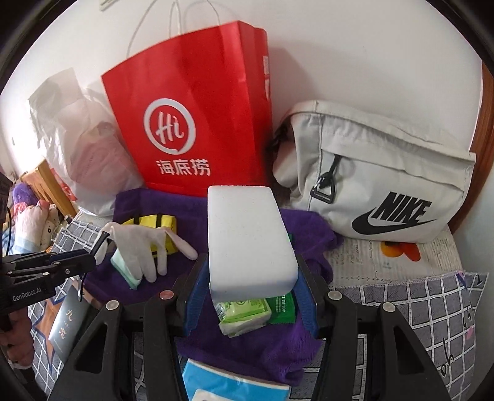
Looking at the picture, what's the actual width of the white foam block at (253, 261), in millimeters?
roughly 46 mm
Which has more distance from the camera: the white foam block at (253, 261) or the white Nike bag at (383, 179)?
the white Nike bag
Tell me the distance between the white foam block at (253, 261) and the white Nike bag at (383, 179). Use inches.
roughly 7.5 in
